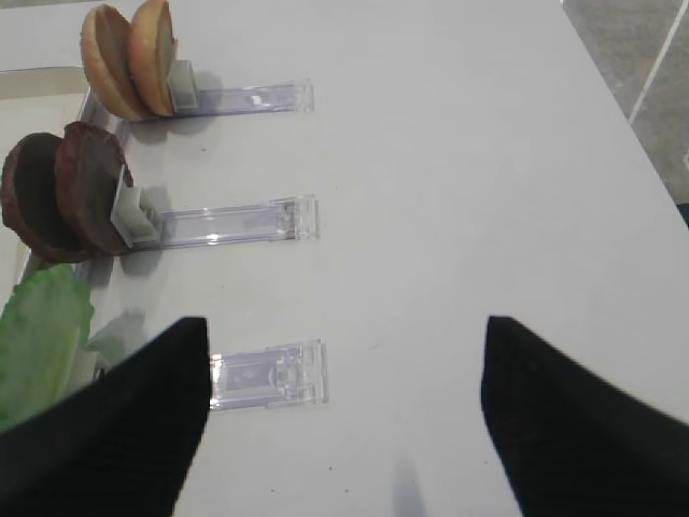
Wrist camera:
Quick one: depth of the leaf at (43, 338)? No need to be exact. It's roughly 0.28 metres from the lens.
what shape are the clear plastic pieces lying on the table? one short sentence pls They are long, flat rectangles.
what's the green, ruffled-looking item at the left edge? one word Lettuce
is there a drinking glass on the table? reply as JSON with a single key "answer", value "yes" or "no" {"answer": "no"}
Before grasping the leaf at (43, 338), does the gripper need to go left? Yep
